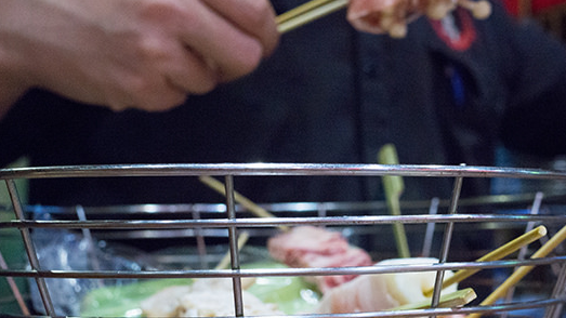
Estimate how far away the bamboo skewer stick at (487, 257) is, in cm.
29.9
